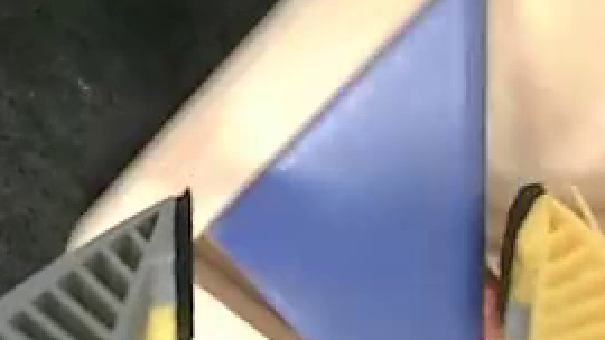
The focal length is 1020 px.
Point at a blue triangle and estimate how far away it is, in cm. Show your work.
Pixel: (359, 233)
Endpoints: (213, 236), (482, 239)
Size in the image = √((482 - 213)² + (239 - 236)²) = 269 px
Actual size ≈ 3.3 cm
Distance from the camera = focal length × actual size / size in the image = 1020 × 3.3 / 269 = 12.5 cm
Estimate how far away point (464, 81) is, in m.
0.115
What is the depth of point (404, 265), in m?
0.121
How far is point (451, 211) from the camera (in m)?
0.118
